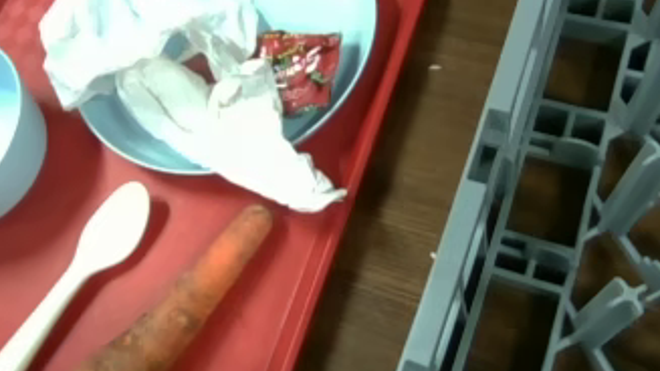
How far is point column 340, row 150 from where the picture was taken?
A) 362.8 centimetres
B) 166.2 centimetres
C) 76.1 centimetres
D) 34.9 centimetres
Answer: D)
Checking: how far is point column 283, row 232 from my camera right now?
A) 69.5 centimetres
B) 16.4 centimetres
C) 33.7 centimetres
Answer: C)
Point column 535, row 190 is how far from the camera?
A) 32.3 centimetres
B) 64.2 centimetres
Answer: A)
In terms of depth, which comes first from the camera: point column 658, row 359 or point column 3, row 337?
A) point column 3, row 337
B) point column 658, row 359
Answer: B)
